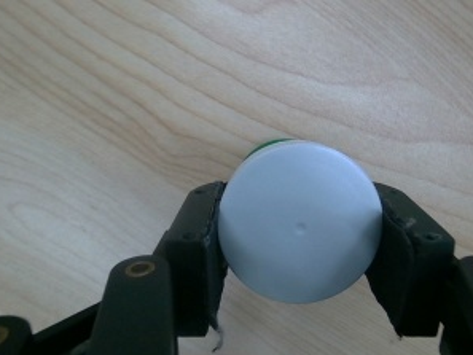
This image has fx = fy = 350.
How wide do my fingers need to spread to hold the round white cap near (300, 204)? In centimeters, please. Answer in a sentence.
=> Edge to edge, the round white cap near (300, 204) spans 3.9 cm.
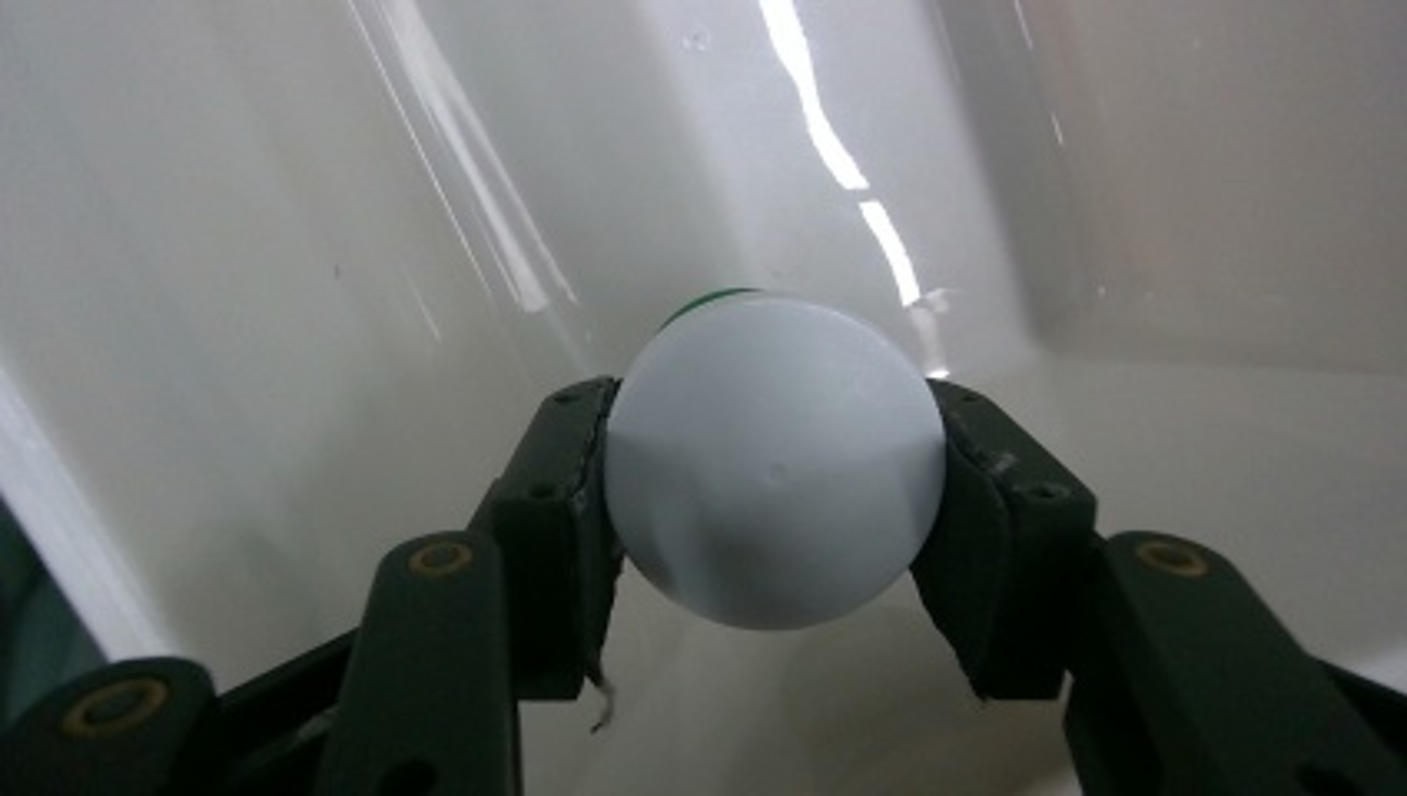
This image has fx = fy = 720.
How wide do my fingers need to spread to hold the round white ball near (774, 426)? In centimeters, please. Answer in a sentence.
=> Edge to edge, the round white ball near (774, 426) spans 3.9 cm.
